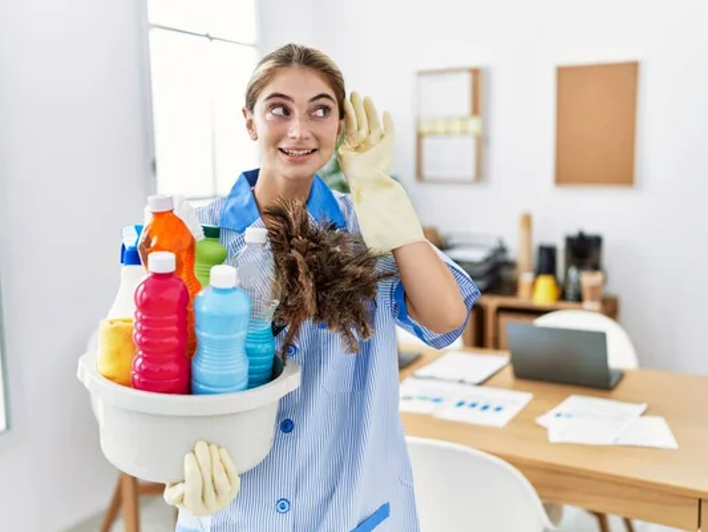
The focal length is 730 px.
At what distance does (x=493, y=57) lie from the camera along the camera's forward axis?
11.2ft

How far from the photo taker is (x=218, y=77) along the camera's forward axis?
10.7 feet

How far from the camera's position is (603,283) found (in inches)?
128

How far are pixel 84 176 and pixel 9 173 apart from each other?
292mm

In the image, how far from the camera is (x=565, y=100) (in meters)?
3.25

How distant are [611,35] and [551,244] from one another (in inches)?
37.0

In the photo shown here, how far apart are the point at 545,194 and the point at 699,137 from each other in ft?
2.24

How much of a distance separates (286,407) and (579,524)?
1921mm

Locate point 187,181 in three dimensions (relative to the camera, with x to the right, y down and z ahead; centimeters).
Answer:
(-71, -36, 313)

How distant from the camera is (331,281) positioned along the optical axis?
0.89m

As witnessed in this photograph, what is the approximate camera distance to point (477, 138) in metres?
3.48

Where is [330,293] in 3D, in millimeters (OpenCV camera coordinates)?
(-29, 33, 892)

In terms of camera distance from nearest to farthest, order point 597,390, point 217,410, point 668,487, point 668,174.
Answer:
1. point 217,410
2. point 668,487
3. point 597,390
4. point 668,174

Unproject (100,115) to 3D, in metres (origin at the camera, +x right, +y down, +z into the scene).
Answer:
(-0.90, -0.53, 2.60)

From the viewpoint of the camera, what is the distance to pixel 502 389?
77.7 inches

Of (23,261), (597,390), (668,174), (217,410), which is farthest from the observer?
(668,174)

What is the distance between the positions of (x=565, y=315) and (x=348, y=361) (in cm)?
164

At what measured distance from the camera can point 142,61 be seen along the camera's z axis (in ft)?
9.02

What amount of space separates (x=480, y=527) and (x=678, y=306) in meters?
2.06

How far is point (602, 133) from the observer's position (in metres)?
3.20

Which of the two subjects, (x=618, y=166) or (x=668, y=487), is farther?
(x=618, y=166)

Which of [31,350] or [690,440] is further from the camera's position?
[31,350]

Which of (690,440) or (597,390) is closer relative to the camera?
(690,440)
